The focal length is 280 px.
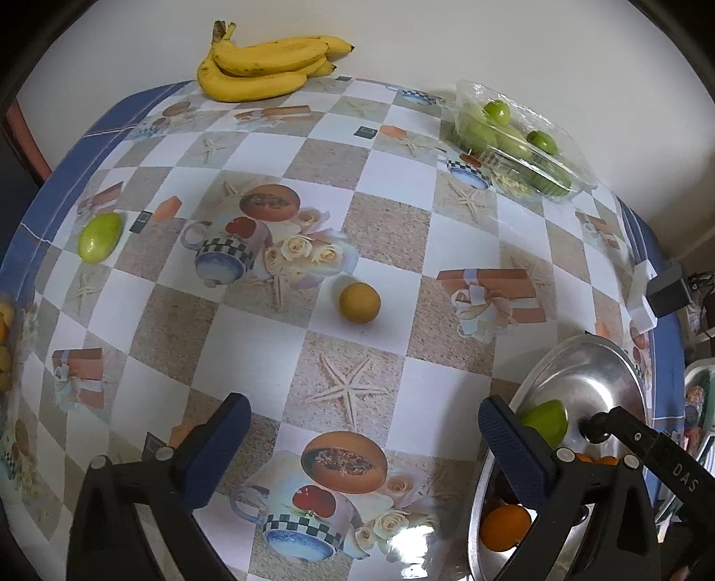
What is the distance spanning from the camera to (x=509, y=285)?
20.4 cm

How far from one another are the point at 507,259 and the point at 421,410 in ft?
0.48

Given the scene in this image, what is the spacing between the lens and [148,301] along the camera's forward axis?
0.17m

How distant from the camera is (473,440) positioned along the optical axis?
0.16 metres

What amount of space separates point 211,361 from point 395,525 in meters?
0.16

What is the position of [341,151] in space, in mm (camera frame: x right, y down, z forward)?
(-20, -157, 230)

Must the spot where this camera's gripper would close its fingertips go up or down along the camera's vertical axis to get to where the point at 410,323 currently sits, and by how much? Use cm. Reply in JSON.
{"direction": "up", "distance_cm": 2.9}

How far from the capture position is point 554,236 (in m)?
0.23

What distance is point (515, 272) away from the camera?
0.21m

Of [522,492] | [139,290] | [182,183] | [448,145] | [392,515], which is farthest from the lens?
[448,145]

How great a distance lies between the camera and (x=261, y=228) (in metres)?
0.20

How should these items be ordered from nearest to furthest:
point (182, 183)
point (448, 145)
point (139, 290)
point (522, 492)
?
point (522, 492) → point (139, 290) → point (182, 183) → point (448, 145)

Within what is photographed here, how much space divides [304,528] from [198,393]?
111 millimetres

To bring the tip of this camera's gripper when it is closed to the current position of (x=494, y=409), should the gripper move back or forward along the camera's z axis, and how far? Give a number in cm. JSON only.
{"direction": "back", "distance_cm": 3.5}

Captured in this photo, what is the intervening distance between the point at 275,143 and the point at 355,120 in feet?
0.32

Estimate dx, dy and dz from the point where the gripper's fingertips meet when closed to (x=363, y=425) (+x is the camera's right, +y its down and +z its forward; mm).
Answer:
(1, 33, 30)

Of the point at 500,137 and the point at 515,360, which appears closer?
the point at 515,360

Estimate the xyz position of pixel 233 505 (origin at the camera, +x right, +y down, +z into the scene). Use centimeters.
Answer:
(-8.3, 12.2, 13.0)

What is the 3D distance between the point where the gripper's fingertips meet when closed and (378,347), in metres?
0.05

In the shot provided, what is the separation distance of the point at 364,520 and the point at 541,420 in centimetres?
13.1

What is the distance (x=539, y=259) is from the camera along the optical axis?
0.715ft

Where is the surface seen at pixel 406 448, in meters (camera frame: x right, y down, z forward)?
(0.028, 0.085, 0.158)

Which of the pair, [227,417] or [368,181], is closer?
[227,417]

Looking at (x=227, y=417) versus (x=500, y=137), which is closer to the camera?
(x=227, y=417)

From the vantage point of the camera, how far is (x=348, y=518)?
5.40 inches

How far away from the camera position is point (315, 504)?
13.8 centimetres

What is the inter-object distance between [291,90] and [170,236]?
24.5 cm
